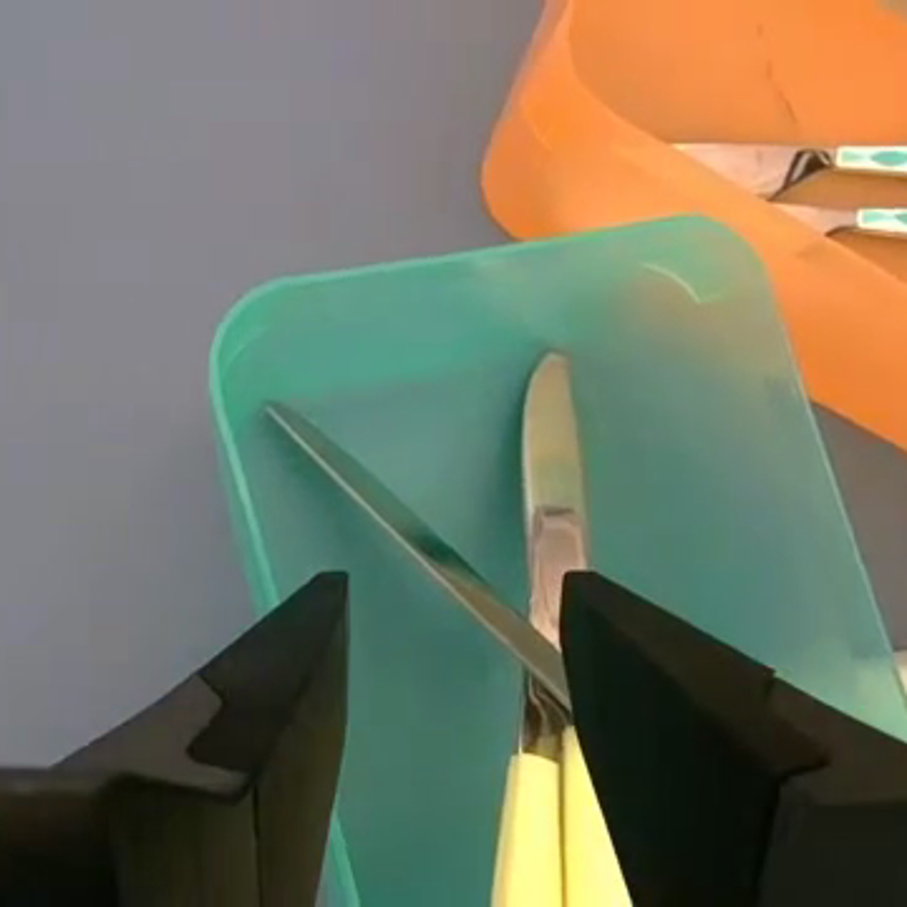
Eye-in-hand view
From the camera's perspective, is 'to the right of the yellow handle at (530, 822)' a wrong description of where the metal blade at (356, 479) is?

yes

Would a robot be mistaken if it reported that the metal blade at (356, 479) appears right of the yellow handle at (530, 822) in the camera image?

yes

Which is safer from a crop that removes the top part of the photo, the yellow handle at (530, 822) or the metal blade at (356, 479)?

the yellow handle

